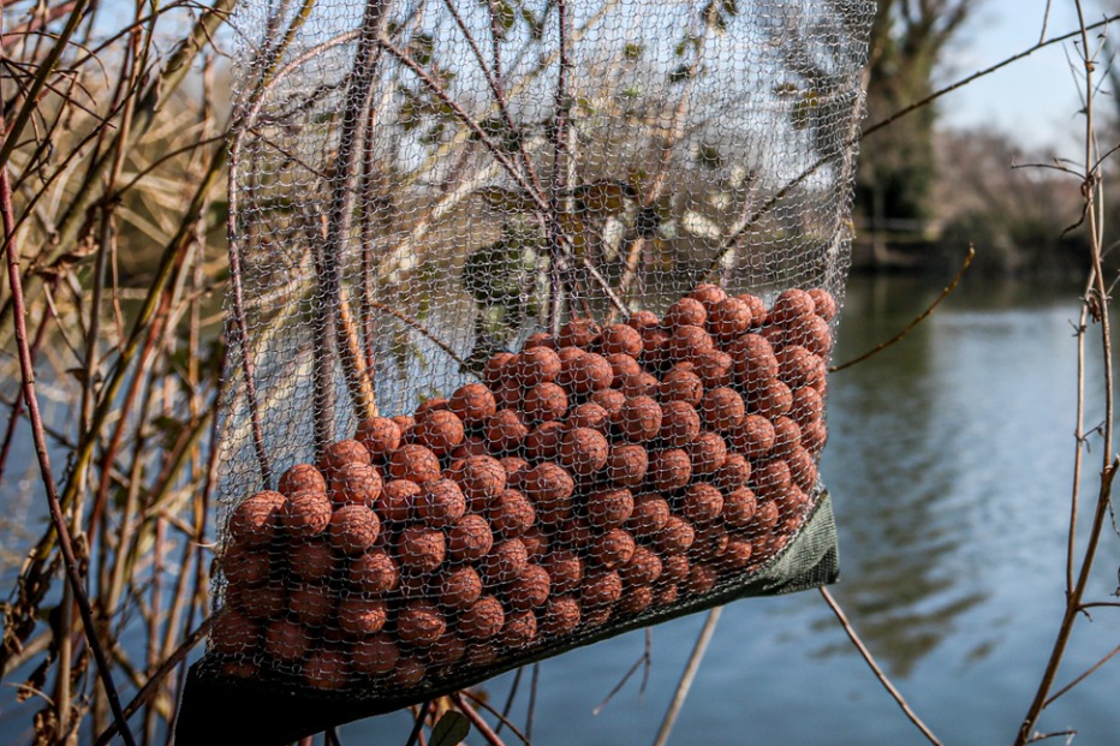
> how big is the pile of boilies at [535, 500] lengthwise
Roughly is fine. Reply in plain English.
25 cm, roughly.
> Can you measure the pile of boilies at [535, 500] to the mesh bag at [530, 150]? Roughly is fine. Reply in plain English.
Estimated: 14 cm.
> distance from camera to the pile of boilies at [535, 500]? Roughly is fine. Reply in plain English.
Close to 76 cm.
